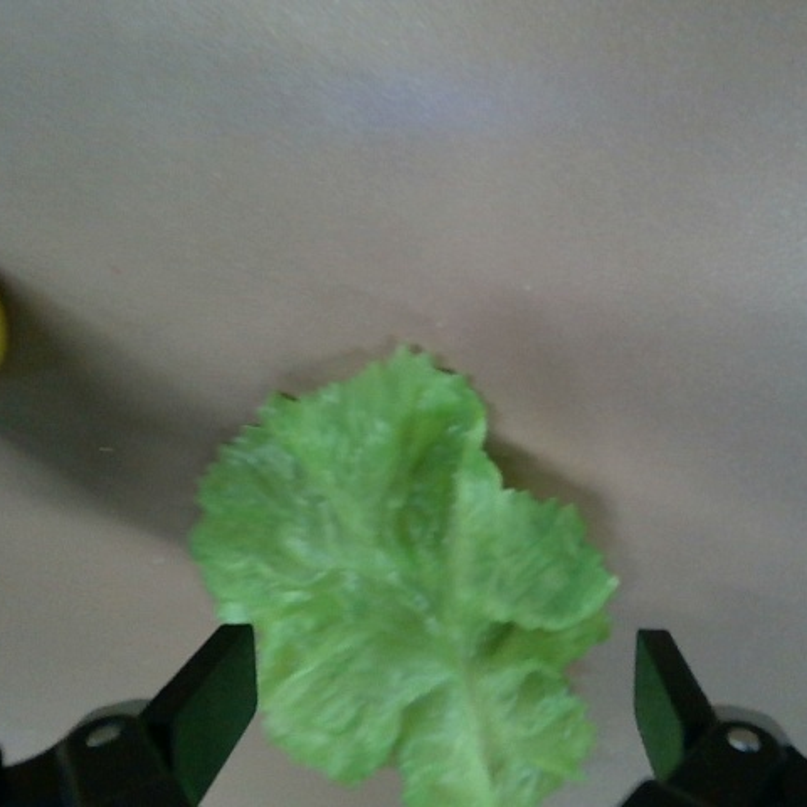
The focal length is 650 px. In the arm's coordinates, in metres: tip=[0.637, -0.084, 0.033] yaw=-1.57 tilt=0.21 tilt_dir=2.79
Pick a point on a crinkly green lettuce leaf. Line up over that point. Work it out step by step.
Crinkly green lettuce leaf: pixel (404, 580)
Spot straight below the gripper: (458, 603)
Error right in the image ≈ -0.015 m
Error up in the image ≈ 0.004 m
Image right, in the arm's axes = (cos(yaw), sin(yaw)) = (cos(-1.57), sin(-1.57)) = (0.001, -1.000)
Image up, in the arm's axes = (-sin(yaw), cos(yaw)) = (1.000, 0.001)
Move = error right × image right + error up × image up = -0.015 × (0.001, -1.000) + 0.004 × (1.000, 0.001) = (0.004, 0.015) m
Target = tip + move = (0.637, -0.084) + (0.004, 0.015) = (0.641, -0.069) m
Distance to move = √(0.004² + 0.015²) = 0.016 m
Lined up before the move (within 0.02 m)? 0.016 < 0.02, so yes
